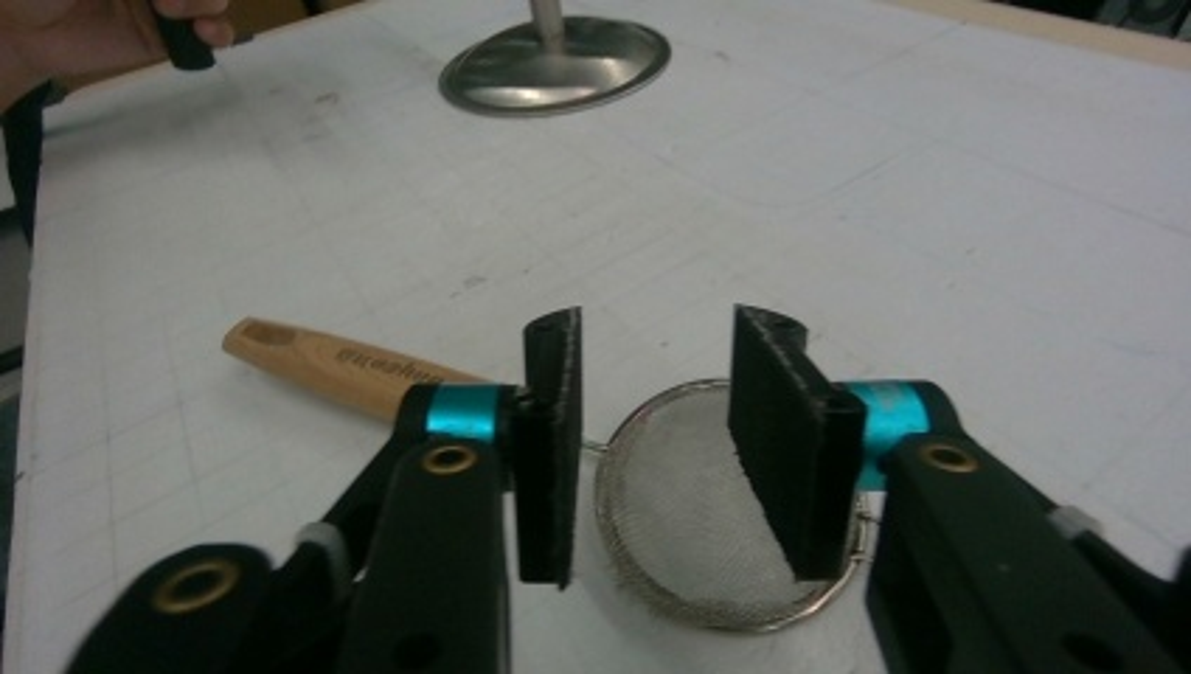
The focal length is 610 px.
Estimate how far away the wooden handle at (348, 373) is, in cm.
18.4
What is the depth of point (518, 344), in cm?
21.5
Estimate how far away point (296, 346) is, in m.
0.197
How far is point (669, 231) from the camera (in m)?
0.250
